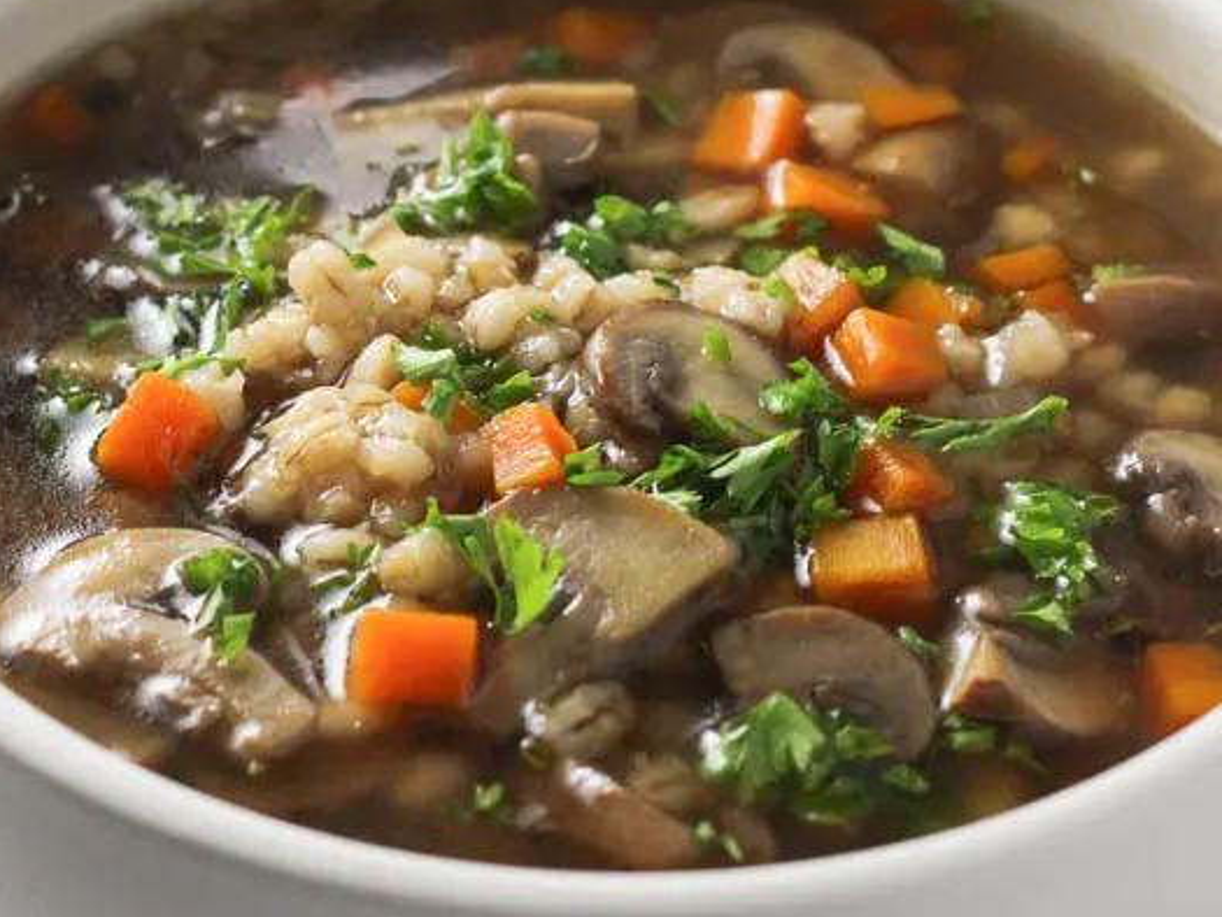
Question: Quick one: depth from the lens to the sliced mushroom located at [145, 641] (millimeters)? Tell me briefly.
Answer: Maybe 477 mm.

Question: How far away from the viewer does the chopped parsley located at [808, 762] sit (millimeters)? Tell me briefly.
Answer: 467 mm.

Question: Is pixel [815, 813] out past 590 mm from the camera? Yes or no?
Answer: no

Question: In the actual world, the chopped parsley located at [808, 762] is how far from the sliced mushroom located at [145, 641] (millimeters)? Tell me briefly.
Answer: Just about 72 mm.

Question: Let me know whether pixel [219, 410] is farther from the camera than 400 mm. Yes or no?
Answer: yes

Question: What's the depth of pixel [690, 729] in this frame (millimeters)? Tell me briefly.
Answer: Looks like 474 mm.

